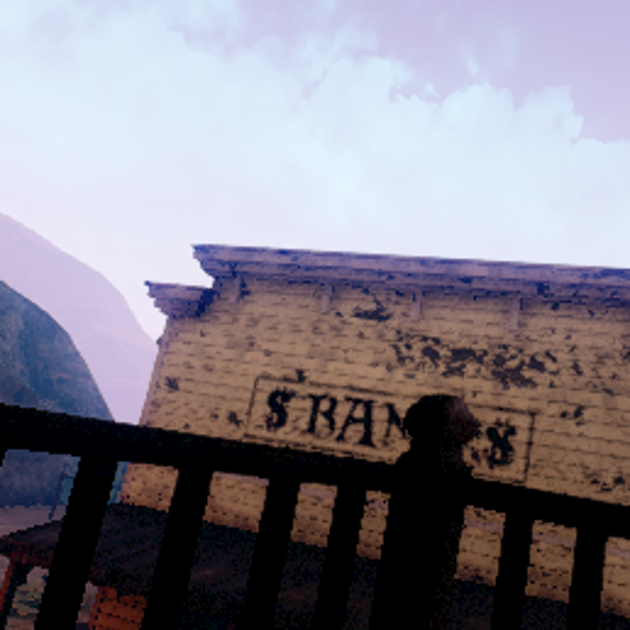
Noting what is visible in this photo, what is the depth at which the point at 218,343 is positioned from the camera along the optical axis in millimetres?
14616

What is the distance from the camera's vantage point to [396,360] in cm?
1275

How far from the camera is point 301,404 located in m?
13.5

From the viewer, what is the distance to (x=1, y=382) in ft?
157

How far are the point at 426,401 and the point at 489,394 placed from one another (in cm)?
1007

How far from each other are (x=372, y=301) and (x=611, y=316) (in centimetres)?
401

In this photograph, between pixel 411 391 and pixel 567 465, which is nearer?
pixel 567 465

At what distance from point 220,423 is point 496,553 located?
5333 millimetres

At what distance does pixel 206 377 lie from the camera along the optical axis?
14.6 m

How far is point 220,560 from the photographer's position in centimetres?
1204

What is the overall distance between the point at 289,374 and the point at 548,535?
199 inches

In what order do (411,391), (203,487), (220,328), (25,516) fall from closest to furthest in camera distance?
(203,487)
(411,391)
(220,328)
(25,516)

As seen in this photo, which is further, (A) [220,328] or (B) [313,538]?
(A) [220,328]

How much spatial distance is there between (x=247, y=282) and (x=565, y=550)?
283 inches

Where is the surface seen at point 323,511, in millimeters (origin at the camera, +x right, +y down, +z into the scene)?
(242, 3057, 12800)

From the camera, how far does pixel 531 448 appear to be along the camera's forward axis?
37.2ft

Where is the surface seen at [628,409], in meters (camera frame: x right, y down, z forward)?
(4.49, 1.34, 10.71)

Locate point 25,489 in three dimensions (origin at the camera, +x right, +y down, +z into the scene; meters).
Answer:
(-14.43, 8.79, 44.46)

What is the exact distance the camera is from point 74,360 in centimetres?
6805

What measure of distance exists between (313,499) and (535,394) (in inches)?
156

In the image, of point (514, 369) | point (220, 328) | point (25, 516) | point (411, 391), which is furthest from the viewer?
point (25, 516)

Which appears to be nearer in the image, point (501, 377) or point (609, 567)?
point (609, 567)

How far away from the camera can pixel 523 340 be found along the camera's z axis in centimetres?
1172
